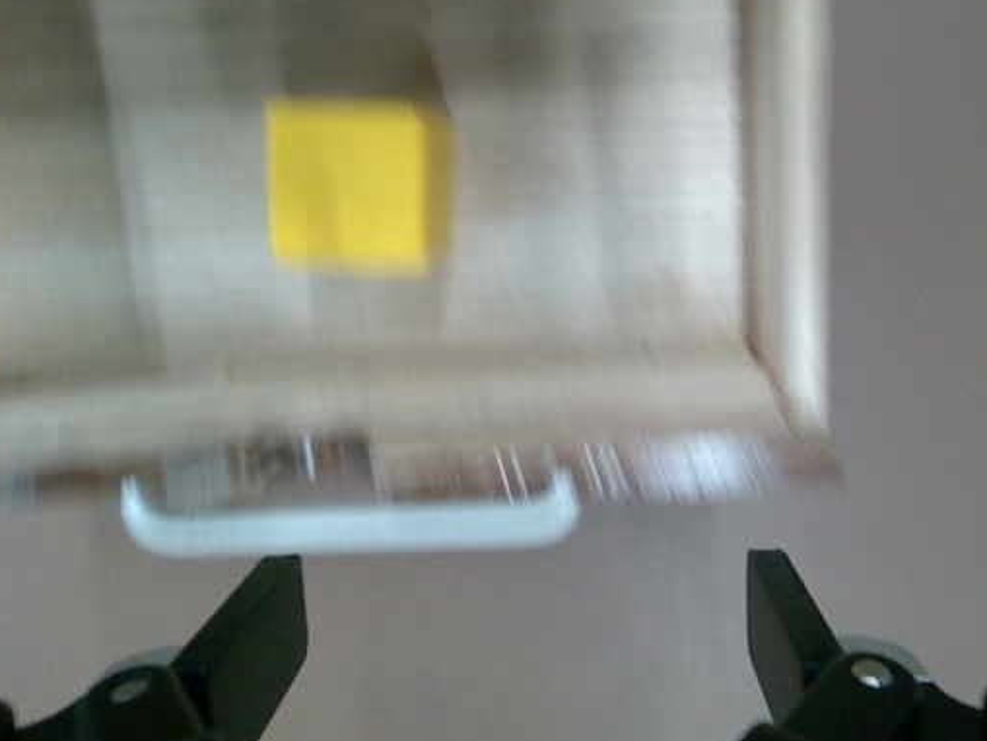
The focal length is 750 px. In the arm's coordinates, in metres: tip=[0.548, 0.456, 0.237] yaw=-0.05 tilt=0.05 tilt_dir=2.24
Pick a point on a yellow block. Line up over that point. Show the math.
Yellow block: pixel (352, 187)
Going straight down, the gripper lands at: (546, 468)
Error right in the image: about -0.056 m
Error up in the image: about 0.086 m
Image right, in the arm's axes = (cos(yaw), sin(yaw)) = (cos(-0.05), sin(-0.05)) = (0.999, -0.050)
Image up, in the arm's axes = (-sin(yaw), cos(yaw)) = (0.050, 0.999)
Move = error right * image right + error up * image up = -0.056 * (0.999, -0.050) + 0.086 * (0.050, 0.999) = (-0.052, 0.089) m
Goal = tip + move = (0.548, 0.456) + (-0.052, 0.089) = (0.496, 0.545) m
Distance to move = sqrt((-0.052)^2 + 0.089^2) = 0.103 m
Lined up before moving (within 0.02 m)? 0.103 >= 0.02, so no
